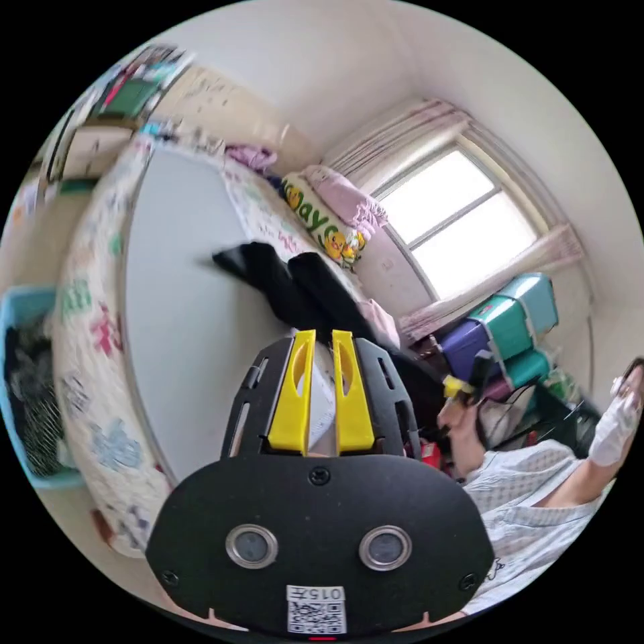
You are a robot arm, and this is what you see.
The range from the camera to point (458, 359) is 1.008 meters.
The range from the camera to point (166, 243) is 0.341 meters.
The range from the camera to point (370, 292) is 1.763 meters.
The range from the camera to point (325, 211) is 1.233 meters.
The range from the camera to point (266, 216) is 0.927 meters.
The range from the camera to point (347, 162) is 1.542 meters.
